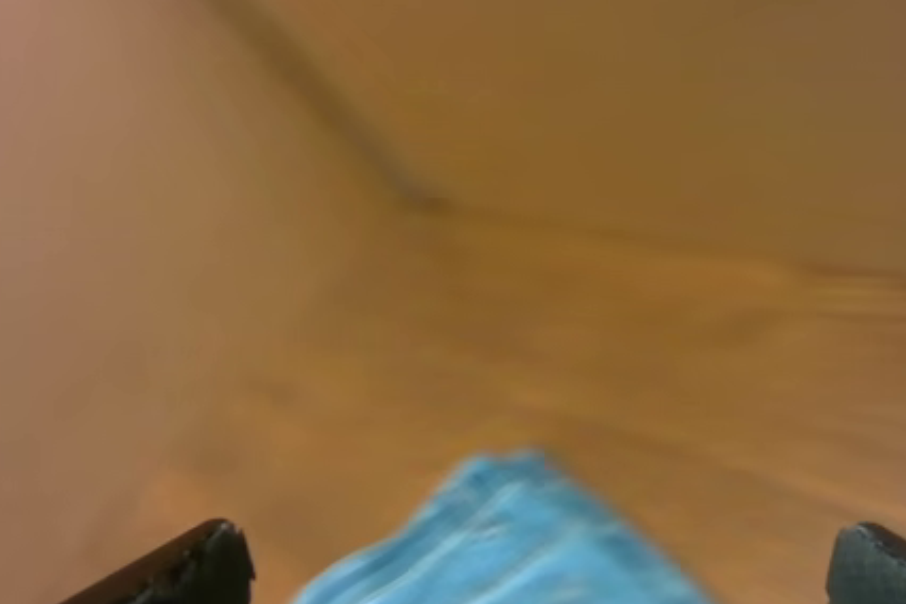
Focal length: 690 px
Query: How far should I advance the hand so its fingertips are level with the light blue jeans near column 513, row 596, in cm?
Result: Still 21.5 cm.
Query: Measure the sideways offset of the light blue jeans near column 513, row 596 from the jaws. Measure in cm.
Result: It's 1.5 cm to the left.
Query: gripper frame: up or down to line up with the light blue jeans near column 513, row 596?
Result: Move the gripper down.
